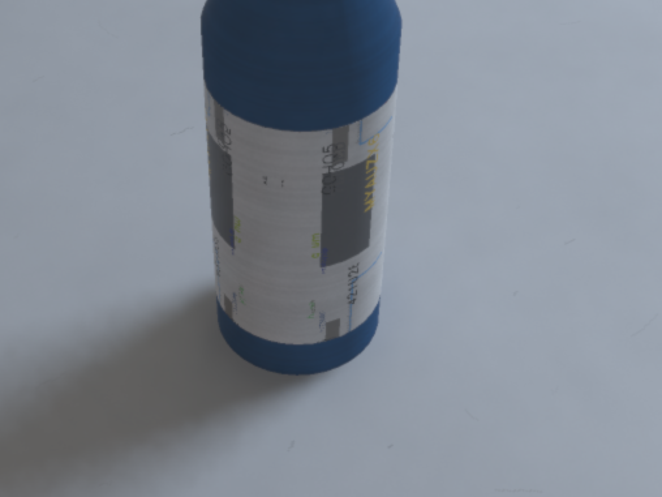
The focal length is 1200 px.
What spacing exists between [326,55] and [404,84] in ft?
0.64

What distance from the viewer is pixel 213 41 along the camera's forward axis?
30.5 centimetres

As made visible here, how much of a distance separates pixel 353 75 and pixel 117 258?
0.14 meters

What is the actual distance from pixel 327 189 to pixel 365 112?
0.03 metres

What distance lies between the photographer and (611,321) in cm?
39.7

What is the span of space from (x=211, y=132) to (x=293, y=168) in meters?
0.03

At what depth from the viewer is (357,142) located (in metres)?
0.32

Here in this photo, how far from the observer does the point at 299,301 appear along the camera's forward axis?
1.161 feet

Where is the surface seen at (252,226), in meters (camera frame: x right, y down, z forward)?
(-0.022, -0.006, 0.337)

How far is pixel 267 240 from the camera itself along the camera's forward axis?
1.109 ft

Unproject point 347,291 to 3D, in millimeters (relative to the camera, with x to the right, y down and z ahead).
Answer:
(5, 13, 357)

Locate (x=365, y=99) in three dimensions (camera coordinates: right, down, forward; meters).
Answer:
(0.009, -0.038, 0.309)

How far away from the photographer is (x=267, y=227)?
334 millimetres

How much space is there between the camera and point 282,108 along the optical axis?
304 millimetres

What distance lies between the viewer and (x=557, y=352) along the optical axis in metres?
0.39

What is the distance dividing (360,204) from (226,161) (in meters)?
0.04

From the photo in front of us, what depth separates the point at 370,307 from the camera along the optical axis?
1.227ft
